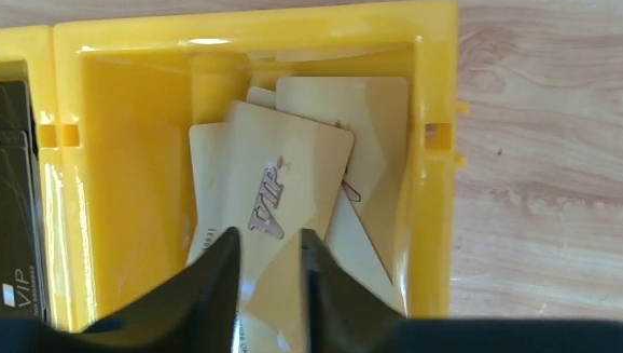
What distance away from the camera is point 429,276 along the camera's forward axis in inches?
5.07

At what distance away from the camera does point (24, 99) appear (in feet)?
0.665

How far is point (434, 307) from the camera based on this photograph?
130 millimetres

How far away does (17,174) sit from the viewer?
20.7 centimetres

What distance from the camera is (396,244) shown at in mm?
192

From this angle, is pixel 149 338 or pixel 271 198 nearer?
pixel 149 338

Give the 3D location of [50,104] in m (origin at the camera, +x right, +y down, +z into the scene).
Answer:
(-0.083, -0.023, 0.143)

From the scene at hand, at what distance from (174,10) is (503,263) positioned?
0.608ft

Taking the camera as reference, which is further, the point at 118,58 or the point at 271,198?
the point at 271,198

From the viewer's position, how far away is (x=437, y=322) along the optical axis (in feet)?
0.114

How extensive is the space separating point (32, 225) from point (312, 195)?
0.429 ft

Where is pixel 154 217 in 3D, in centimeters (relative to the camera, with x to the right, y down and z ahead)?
(-6.2, 1.6, 18.1)

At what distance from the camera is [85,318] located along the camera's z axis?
0.151 meters

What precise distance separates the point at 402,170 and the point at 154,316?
5.23 inches

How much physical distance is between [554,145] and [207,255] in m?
0.148

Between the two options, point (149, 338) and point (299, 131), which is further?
point (299, 131)

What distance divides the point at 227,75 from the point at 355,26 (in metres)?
0.096

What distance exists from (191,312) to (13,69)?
14.5cm

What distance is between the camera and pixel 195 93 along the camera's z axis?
0.208 metres

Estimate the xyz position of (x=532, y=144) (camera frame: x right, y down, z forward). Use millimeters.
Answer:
(89, -13, 191)

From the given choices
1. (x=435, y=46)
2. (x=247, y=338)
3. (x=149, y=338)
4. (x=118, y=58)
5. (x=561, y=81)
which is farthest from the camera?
(x=247, y=338)

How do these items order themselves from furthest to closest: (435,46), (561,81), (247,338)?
1. (247,338)
2. (561,81)
3. (435,46)

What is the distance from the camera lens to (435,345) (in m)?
0.033
